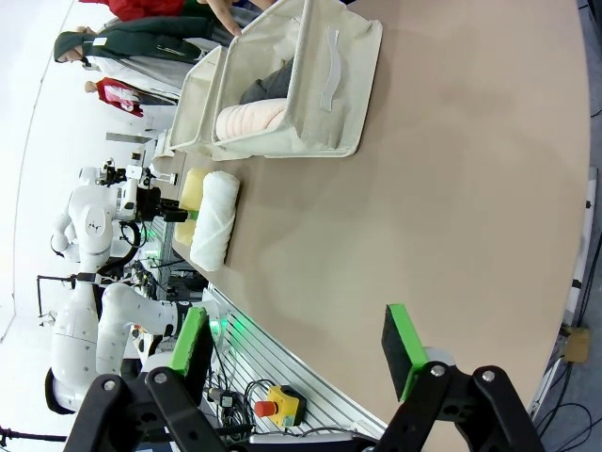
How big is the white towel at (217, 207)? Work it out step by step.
Physical size ≈ 21.8 cm
Endpoints: (205, 269), (224, 172)
Size in pixels = √((224 − 205)² + (269 − 172)²) = 99 px
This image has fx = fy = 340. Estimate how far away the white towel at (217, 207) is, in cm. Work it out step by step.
Depth = focal length × physical size ÷ size in pixels = 340 × 21.8 ÷ 99 = 74.9 cm
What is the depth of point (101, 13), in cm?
383.7
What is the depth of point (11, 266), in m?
3.466
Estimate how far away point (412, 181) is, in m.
0.374
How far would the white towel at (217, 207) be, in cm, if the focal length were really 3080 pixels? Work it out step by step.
Depth = focal length × physical size ÷ size in pixels = 3080 × 21.8 ÷ 99 = 678.2 cm
